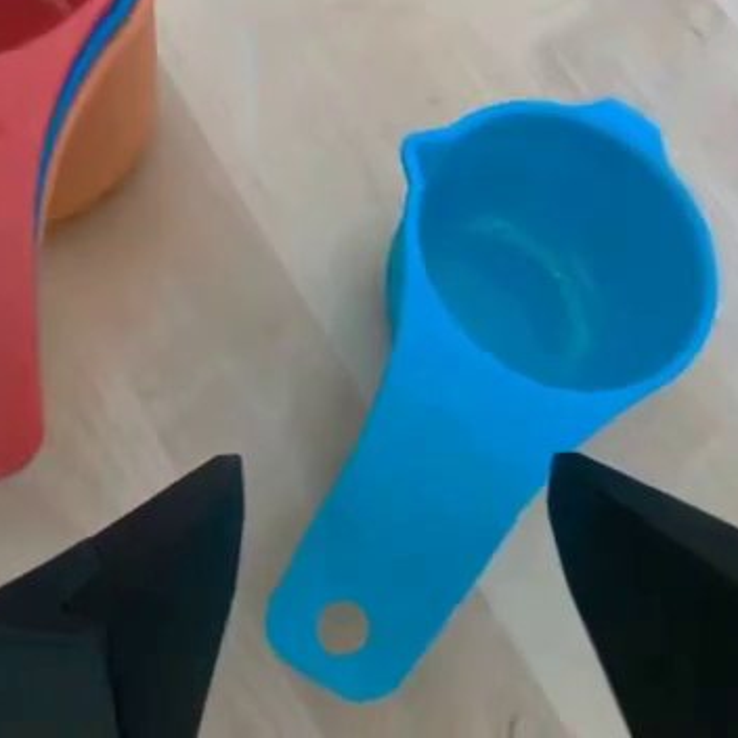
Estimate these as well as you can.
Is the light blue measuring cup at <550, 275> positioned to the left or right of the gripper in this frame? For the light blue measuring cup, it's right.
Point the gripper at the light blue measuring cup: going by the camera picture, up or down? The answer is up.
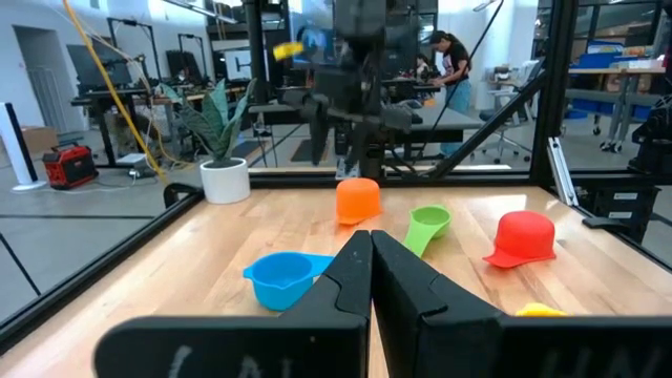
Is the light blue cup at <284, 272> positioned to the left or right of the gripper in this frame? For the light blue cup at <284, 272>, it's left.
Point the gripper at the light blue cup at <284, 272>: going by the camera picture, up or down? The answer is down.
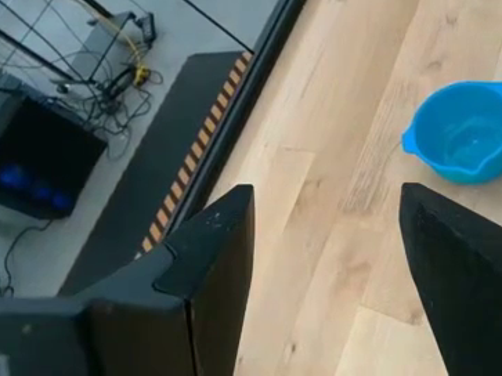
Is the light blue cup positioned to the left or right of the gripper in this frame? For the light blue cup, it's right.
